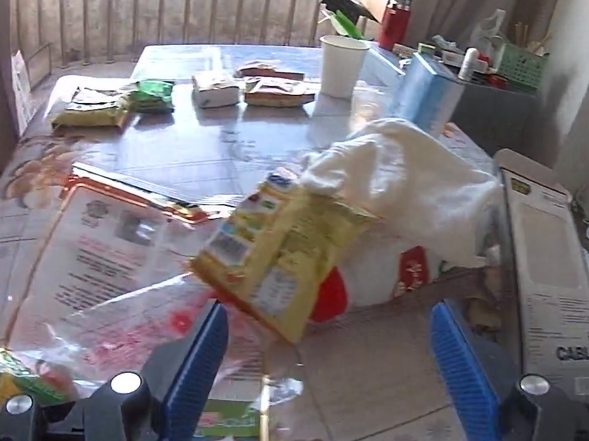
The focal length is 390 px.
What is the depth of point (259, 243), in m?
0.23
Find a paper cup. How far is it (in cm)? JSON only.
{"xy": [343, 55], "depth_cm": 52.4}
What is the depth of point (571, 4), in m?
1.05
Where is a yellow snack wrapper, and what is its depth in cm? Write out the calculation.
Location: (269, 257)
Opposite edges: (241, 307), (312, 193)
Size in pixels = √((312 - 241)² + (307 - 193)²) = 134 px
Real size ≈ 7.9 cm
Distance = focal length · real size / size in pixels = 390 · 7.9 / 134 = 23.0 cm
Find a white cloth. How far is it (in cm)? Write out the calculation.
Location: (389, 169)
Opposite edges: (335, 143), (488, 223)
Size in pixels = √((488 - 335)² + (223 - 143)²) = 173 px
Real size ≈ 11.5 cm
Distance = focal length · real size / size in pixels = 390 · 11.5 / 173 = 25.9 cm
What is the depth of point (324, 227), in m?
0.22
